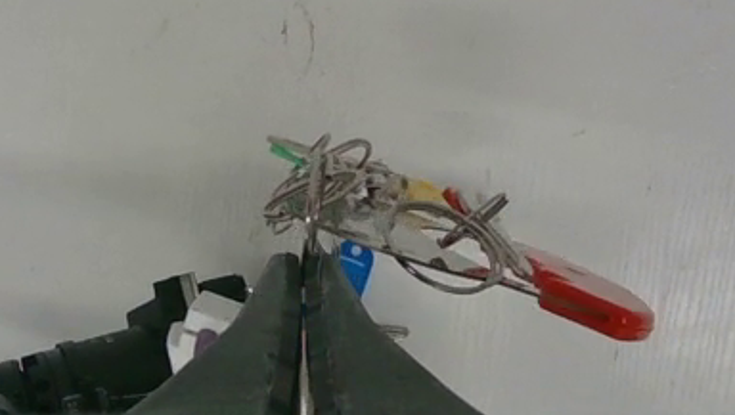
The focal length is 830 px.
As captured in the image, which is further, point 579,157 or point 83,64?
point 83,64

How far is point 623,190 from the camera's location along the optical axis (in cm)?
42.2

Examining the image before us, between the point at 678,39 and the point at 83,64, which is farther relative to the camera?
the point at 83,64

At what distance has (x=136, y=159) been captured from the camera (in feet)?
1.608

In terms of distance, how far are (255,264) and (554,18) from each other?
0.211 m

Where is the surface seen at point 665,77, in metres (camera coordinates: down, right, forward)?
(-0.065, 0.148, 0.419)

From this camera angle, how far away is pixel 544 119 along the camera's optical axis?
43.3 centimetres

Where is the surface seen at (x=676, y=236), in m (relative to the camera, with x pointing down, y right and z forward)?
(0.013, 0.150, 0.415)

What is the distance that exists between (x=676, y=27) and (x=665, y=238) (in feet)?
0.345

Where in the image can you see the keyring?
[399, 220]

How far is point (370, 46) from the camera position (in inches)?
17.99

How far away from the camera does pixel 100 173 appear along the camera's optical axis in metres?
0.496

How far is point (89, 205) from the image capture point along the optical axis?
19.58 inches

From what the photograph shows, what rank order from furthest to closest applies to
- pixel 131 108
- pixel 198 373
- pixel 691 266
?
pixel 131 108, pixel 691 266, pixel 198 373

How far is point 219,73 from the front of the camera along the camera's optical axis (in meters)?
0.479

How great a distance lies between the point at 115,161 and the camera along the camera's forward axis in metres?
0.494

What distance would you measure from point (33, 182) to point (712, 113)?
15.46 inches

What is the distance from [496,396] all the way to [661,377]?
0.080 m
